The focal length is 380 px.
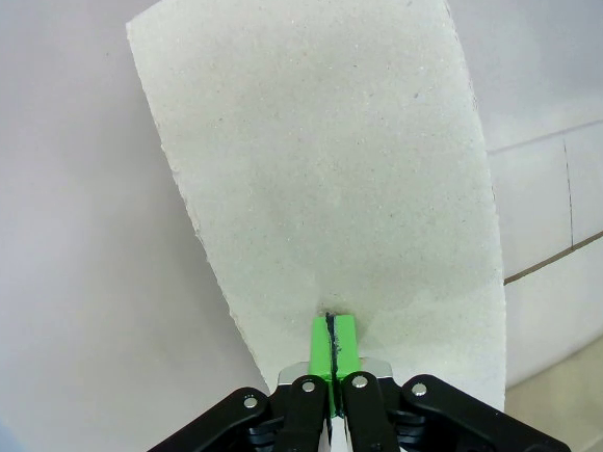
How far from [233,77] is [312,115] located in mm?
32

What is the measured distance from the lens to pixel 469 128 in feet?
0.377

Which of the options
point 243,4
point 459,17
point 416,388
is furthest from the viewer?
point 459,17

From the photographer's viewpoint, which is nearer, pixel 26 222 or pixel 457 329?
pixel 457 329

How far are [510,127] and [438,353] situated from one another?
0.161 metres

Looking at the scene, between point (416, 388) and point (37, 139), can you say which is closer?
point (416, 388)

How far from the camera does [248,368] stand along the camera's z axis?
26.8 centimetres

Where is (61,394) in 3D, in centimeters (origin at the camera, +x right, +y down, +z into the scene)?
(-22.3, 15.6, 27.5)

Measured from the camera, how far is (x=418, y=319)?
0.470ft

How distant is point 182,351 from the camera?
0.261 metres

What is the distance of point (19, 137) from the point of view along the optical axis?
20.6 centimetres

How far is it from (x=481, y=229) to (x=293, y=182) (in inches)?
2.80

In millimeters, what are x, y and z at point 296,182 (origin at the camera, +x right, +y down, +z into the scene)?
(-2, -16, 136)

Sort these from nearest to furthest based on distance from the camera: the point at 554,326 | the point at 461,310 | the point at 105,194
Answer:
1. the point at 461,310
2. the point at 105,194
3. the point at 554,326

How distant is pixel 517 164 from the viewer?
0.225m

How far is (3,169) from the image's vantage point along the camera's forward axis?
0.212m

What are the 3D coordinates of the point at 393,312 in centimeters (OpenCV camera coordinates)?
(3.7, 3.4, 14.5)

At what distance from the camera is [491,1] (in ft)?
0.626

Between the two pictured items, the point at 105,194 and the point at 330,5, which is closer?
the point at 330,5

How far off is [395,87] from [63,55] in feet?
0.691

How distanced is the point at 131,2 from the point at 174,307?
205 millimetres

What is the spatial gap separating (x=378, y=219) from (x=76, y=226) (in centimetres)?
20.6

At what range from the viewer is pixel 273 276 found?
15.2cm
